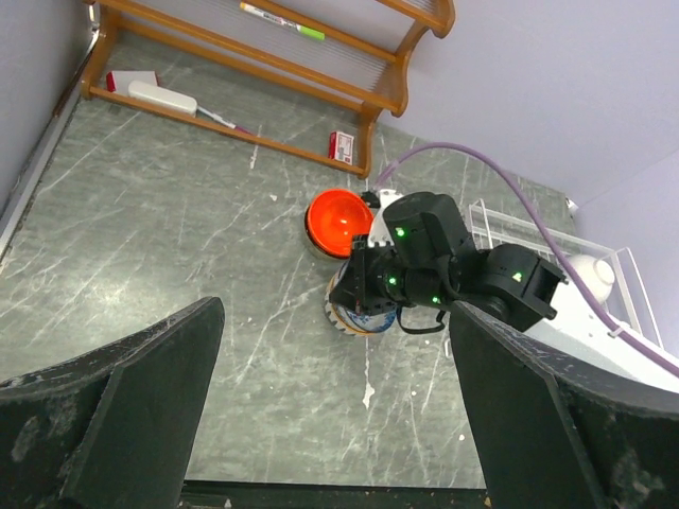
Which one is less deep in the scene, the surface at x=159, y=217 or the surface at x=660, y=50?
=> the surface at x=159, y=217
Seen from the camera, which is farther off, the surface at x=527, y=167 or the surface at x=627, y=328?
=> the surface at x=527, y=167
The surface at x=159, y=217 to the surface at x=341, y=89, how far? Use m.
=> about 0.351 m
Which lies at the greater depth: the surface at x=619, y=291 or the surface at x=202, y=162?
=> the surface at x=619, y=291
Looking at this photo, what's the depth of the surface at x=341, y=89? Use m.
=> about 0.675 m
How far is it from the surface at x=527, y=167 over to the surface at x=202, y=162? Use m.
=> about 0.773 m
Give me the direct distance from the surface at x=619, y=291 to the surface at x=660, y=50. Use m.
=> about 0.510 m
